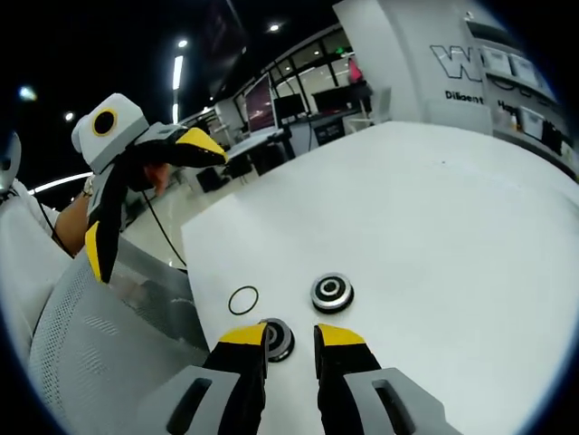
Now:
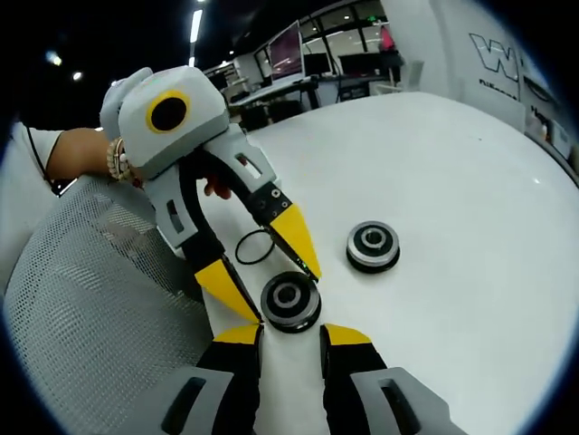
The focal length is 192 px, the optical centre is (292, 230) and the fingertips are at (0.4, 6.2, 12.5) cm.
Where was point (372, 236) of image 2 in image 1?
[329, 286]
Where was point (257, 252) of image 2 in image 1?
[245, 304]
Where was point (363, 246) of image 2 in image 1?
[321, 295]
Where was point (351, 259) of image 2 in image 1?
[314, 305]
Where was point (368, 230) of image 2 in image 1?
[326, 282]
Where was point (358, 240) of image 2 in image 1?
[317, 291]
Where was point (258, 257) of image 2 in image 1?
[246, 309]
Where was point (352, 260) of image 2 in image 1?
[315, 306]
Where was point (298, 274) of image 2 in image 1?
[275, 319]
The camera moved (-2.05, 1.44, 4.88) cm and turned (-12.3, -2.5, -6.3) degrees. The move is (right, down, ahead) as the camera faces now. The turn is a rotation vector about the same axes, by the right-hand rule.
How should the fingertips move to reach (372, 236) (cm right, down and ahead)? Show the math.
Same point in image 1: (329, 286)
Lens distortion: small
Corrected for the turn = (329, 286) rotated by (12.3, 2.5, 6.3) degrees = (332, 248)
Disparity in x = 332 - 372 = -40 px
Pixels from centre = 332 - 292 = 40 px
Depth = (focal length * move right - pixels from centre * move ahead) / disparity = (192 * (-2.05) - 40 * 4.88) / (-40) = (-393.6 - 195.2) / (-40) = -588.8 / (-40) = 14.7 cm
Right of the camera ≈ 6.6 cm
Down from the camera ≈ 0.6 cm
Offset = (right, down, depth) - fingertips = (6.6, 0.6, 14.7) - (0.4, 6.2, 12.5) = (6.2, -5.6, 2.2) cm
If I closed now, would that point be between the fingertips? no
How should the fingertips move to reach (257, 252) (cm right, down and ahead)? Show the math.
Same point in image 1: (245, 304)
Lens distortion: small
Corrected for the turn = (245, 304) rotated by (12.3, 2.5, 6.3) degrees = (251, 255)
Disparity in x = 251 - 257 = -6 px, too small to triangulate
Estimated depth ≈ 18.6 cm
Right of the camera = (x - centre x) * depth / focal length = (257 - 292) * 18.6 / 192 = -3.4 cm
Down from the camera = (y - centre y) * depth / focal length = (252 - 230) * 18.6 / 192 = 2.1 cm
Offset = (right, down, depth) - fingertips = (-3.4, 2.1, 18.6) - (0.4, 6.2, 12.5) = (-3.8, -4.1, 6.1) cm
If I closed now, would that point be between the fingertips? no
